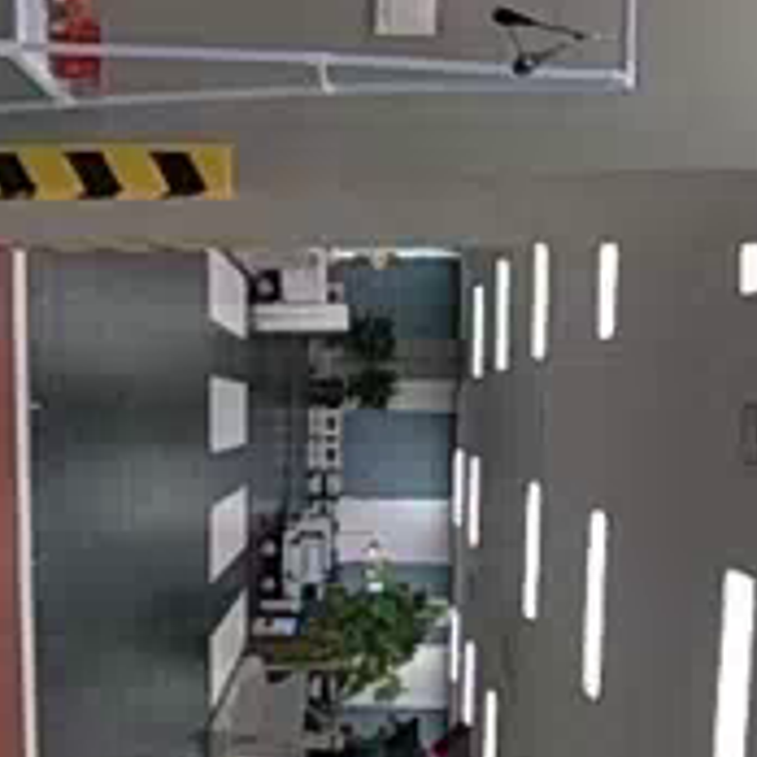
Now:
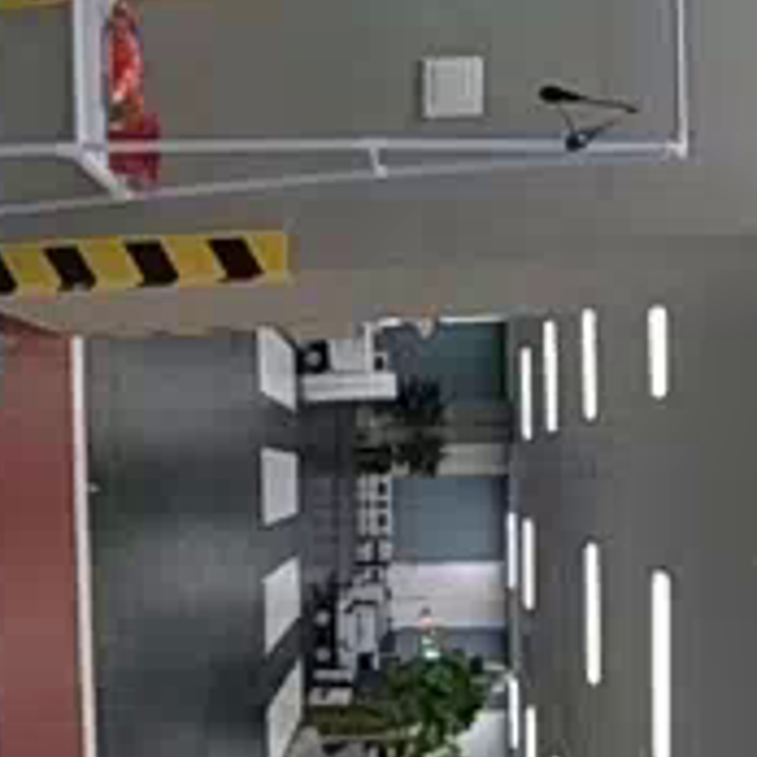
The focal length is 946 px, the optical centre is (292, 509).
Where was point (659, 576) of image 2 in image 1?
[597, 515]
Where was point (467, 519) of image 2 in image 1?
[416, 456]
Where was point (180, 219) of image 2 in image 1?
[123, 129]
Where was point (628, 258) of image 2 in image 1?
[578, 191]
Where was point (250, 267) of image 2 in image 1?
[194, 183]
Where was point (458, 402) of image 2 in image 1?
[410, 338]
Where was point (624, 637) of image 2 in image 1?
[561, 574]
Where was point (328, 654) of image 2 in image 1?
[273, 585]
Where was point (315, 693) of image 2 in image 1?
[259, 623]
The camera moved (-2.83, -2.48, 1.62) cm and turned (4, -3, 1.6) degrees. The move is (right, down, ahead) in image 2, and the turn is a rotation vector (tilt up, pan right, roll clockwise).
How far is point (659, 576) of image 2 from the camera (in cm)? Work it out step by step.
Same point in image 1: (597, 515)
Lens distortion: small
With the camera's turn undone = (597, 515) rotated by (-4, 3, -1.6) degrees = (655, 573)
Shift in x = 655 - 659 = -4 px, too small to triangulate
Depth: about 630.4 cm
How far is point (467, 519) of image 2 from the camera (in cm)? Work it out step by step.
Same point in image 1: (416, 456)
Lens distortion: small
With the camera's turn undone = (416, 456) rotated by (-4, 3, -1.6) degrees = (466, 518)
Shift in x = 466 - 467 = -1 px, too small to triangulate
Depth: about 1075.4 cm
